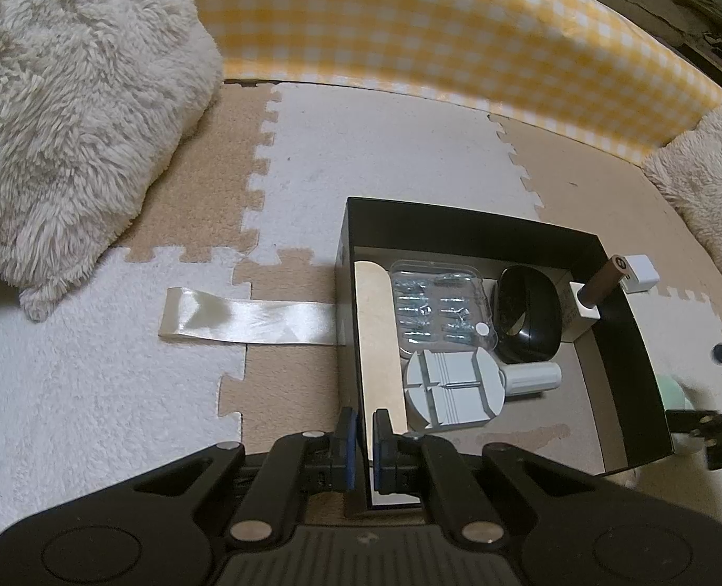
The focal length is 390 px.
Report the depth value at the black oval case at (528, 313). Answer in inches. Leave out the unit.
10.1
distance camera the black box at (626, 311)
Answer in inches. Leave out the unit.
9.1
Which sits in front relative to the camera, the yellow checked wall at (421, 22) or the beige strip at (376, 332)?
beige strip
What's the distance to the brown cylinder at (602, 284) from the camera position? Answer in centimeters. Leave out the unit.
23.8
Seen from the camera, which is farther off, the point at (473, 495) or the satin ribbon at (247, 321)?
satin ribbon at (247, 321)
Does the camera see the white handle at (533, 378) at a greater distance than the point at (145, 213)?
No.
